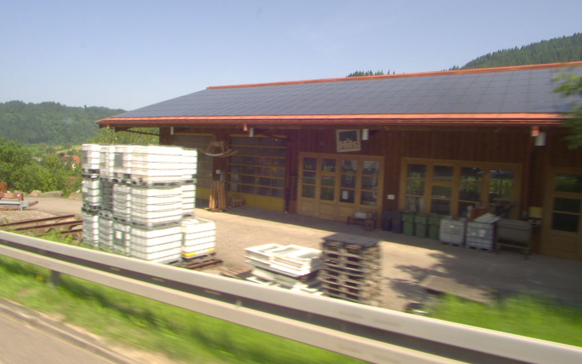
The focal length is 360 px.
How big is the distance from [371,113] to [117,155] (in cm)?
994

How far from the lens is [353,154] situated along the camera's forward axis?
19454 millimetres

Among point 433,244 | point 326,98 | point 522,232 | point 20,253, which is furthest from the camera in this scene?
point 326,98

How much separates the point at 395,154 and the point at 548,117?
734 cm

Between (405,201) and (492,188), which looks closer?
(492,188)

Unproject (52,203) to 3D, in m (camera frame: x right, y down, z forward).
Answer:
(-15.02, 1.33, 22.89)

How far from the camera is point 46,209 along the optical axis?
2056 centimetres

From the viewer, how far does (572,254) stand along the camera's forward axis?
14.5 m

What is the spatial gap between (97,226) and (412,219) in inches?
517

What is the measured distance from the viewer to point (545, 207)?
49.1 feet

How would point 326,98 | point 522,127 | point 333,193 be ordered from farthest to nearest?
point 333,193 > point 326,98 > point 522,127

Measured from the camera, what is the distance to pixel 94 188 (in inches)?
480

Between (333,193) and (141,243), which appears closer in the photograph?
(141,243)

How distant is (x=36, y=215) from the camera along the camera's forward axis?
19.3 metres

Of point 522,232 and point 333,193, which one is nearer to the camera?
point 522,232

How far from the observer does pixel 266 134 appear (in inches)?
756

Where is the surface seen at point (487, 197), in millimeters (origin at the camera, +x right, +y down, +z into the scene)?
(8705, 647, 16076)

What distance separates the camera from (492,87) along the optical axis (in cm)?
1672

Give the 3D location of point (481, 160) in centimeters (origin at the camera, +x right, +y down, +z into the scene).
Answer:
(850, -93, 1615)

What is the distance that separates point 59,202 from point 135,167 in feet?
56.7

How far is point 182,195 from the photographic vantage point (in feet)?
36.3

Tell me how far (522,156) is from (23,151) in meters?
41.4

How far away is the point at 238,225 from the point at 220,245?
356 centimetres
